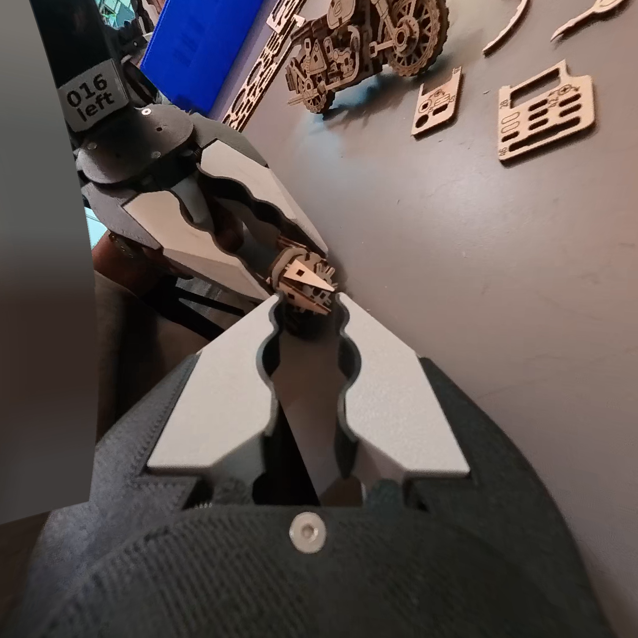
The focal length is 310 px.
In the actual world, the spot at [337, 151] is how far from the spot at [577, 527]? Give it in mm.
222
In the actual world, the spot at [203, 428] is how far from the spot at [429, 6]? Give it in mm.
209
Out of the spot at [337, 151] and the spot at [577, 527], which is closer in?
spot at [577, 527]
